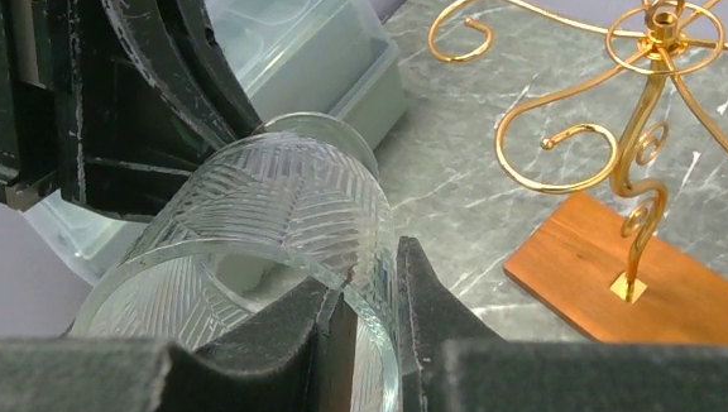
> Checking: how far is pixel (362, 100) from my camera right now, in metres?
around 0.639 m
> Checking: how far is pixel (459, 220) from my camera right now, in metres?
around 0.629 m
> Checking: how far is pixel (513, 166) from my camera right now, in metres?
around 0.646 m
